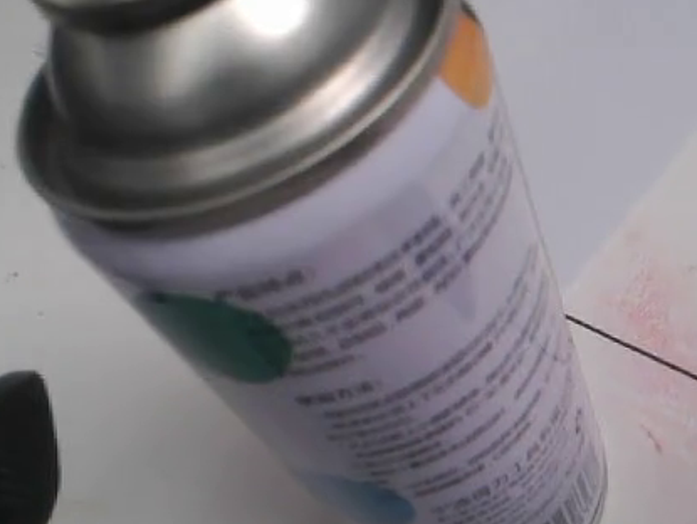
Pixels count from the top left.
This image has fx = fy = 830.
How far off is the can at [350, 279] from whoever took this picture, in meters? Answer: 0.09 meters, roughly.
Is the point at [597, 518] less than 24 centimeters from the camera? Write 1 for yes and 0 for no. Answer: 1
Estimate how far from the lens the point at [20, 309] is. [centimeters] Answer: Estimated at 30 centimeters.
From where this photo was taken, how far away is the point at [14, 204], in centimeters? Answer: The depth is 34 centimeters.
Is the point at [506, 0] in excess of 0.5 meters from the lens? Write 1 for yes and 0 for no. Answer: 0
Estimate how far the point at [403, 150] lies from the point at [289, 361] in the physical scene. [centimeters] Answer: Estimated: 3 centimeters.
